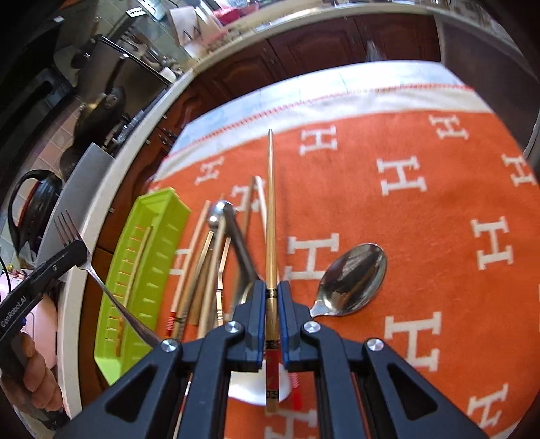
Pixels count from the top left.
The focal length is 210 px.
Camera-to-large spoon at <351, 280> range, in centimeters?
13.3

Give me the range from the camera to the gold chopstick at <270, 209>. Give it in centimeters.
15.0

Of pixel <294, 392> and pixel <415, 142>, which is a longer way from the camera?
pixel <415, 142>

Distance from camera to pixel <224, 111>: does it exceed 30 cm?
yes

